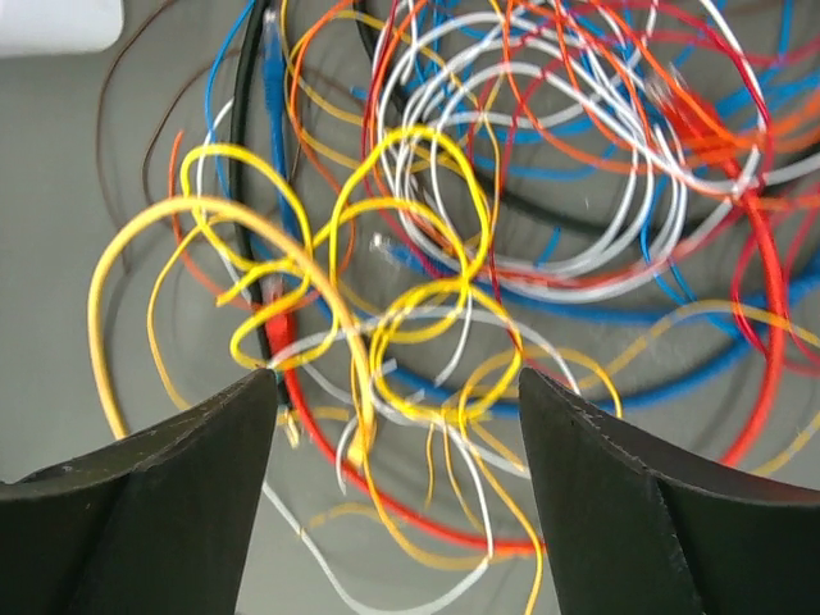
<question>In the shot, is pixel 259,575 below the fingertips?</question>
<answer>yes</answer>
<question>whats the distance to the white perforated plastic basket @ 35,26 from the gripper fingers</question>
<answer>~0.245 meters</answer>
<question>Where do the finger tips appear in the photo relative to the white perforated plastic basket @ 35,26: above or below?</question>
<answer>below</answer>
